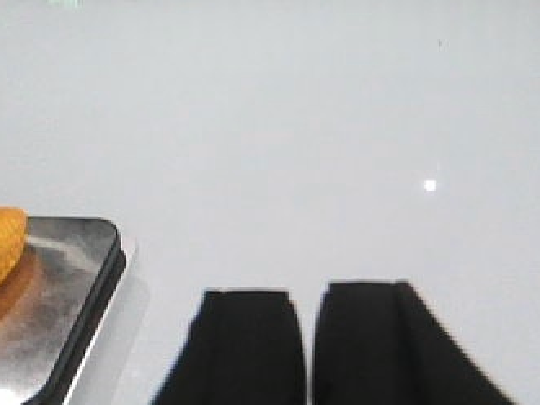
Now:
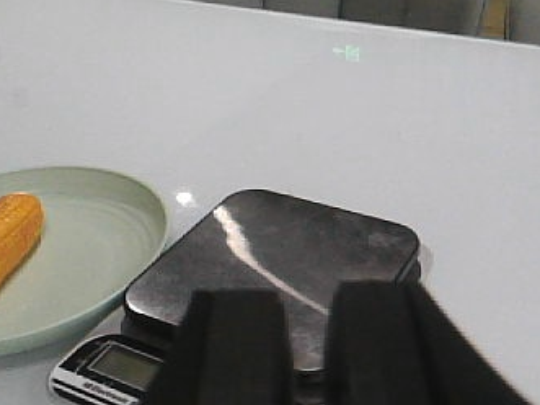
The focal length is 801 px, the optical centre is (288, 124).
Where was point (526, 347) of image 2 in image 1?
hidden
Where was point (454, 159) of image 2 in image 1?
[153, 129]
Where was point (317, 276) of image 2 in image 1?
[11, 302]
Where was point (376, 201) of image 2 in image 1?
[77, 193]
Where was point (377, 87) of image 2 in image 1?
[68, 65]
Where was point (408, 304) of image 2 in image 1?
on the gripper
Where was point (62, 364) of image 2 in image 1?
out of view
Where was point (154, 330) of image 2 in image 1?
out of view
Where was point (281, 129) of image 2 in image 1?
out of view
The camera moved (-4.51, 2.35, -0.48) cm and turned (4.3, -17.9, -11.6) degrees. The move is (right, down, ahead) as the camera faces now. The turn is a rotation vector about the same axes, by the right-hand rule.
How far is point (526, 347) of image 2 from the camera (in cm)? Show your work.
Same point in image 1: hidden, so can't triangulate
Estimated depth ≈ 45.3 cm
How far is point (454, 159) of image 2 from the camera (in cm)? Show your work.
Same point in image 1: (153, 129)
Lens distortion: small
Without the rotation = (153, 129) rotated by (-4.3, 17.9, 11.6) degrees = (399, 187)
Shift in x = 399 − 454 = -55 px
Pixels from centre = 399 − 288 = 111 px
Depth = (focal length × move right − pixels from centre × move ahead) ÷ shift = (801 × (-4.51) − 111 × (-0.48)) ÷ (-55) = (-3612.51 − (-53.28)) ÷ (-55) = -3559.23 ÷ (-55) = 64.7 cm
